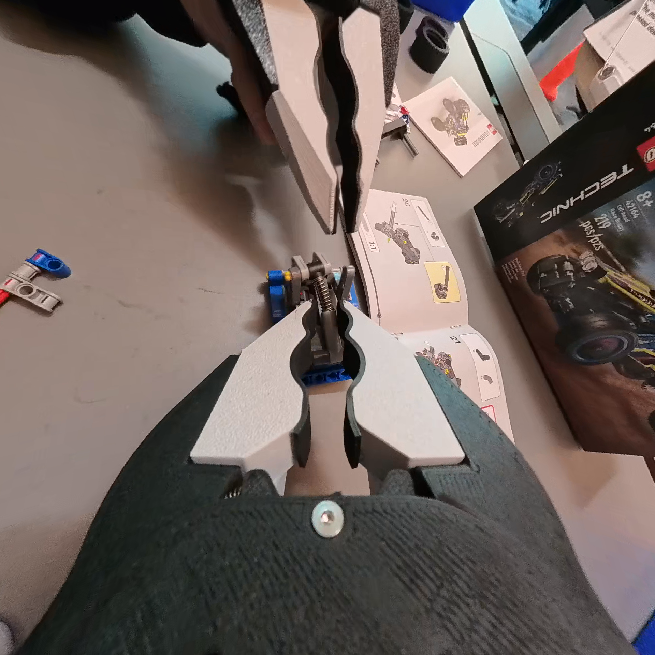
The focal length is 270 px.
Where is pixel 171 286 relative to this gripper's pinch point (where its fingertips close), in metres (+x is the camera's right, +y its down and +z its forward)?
(-0.090, -0.009, 0.006)

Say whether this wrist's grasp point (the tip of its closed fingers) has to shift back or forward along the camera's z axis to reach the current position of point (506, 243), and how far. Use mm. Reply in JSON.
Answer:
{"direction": "forward", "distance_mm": 115}

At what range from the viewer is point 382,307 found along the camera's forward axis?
203 mm

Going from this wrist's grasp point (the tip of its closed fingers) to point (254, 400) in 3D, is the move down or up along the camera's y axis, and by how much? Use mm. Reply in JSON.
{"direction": "down", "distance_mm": 35}

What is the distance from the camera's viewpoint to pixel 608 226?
202 millimetres

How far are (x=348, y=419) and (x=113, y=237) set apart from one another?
0.548 ft

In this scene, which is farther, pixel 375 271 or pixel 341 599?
pixel 375 271

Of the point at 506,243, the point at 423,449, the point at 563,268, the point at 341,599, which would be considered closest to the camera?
the point at 341,599

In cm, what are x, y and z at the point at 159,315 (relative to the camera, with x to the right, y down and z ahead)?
(-9.3, -0.7, 15.2)

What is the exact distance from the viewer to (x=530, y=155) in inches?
15.51

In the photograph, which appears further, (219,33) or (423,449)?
(219,33)

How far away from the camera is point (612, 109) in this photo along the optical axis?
0.628 feet

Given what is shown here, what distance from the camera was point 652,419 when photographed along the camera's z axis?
0.204 meters

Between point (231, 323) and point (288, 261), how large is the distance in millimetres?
60

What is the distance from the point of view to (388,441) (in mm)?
67

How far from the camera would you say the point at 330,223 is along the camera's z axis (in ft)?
0.486

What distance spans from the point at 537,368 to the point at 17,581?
361 mm

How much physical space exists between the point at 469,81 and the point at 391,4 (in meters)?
0.351

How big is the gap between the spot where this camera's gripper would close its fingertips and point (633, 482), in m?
0.361

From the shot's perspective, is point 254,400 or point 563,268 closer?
point 254,400

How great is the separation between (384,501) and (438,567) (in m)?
0.012

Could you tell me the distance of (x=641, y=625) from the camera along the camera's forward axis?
0.219m

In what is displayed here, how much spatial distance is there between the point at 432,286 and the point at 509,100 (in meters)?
0.418

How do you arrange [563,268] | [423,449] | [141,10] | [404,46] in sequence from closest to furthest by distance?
[423,449], [141,10], [563,268], [404,46]

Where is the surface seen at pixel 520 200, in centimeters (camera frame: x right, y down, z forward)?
(17.6, -11.6, 25.2)

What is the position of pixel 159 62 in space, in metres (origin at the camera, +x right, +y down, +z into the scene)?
(-0.121, -0.191, 0.199)

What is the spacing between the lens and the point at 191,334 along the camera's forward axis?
0.155 metres
